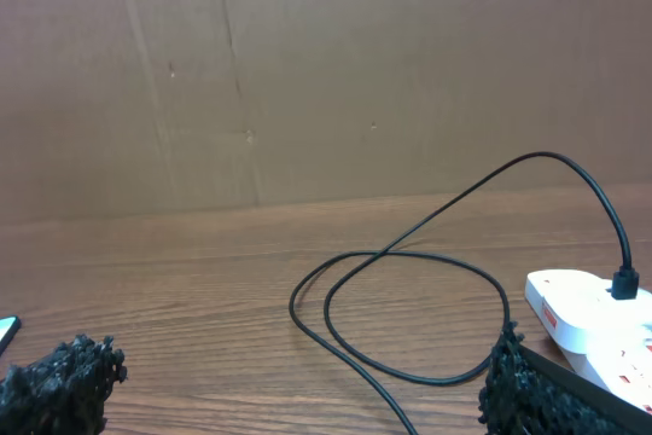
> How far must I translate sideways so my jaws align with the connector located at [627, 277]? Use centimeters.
For the connector located at [627, 277]: 22.1 cm to the right.
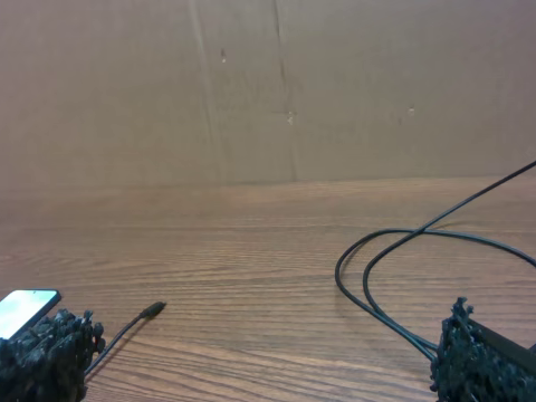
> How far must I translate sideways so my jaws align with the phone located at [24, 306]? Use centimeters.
For the phone located at [24, 306]: 29.1 cm to the left.
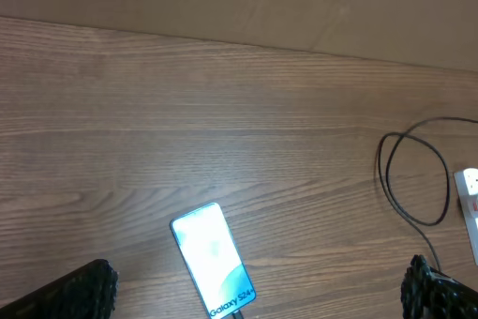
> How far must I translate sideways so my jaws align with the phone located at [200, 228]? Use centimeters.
For the phone located at [200, 228]: 9.5 cm to the left.
